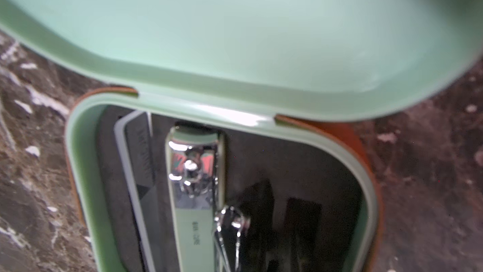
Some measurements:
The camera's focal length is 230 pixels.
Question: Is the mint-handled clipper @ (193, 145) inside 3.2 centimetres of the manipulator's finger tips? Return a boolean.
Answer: False

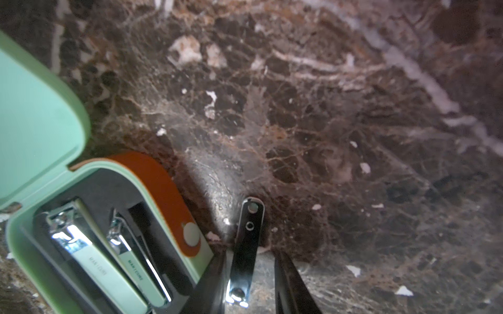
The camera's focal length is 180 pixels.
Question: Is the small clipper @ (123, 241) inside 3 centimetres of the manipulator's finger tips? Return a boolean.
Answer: False

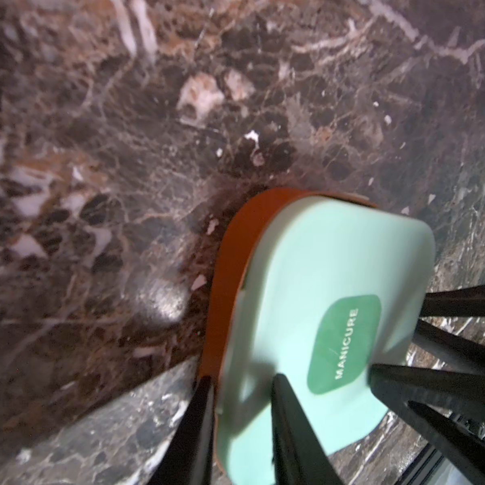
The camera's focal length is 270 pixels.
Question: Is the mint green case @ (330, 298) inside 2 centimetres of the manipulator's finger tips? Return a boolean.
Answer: False

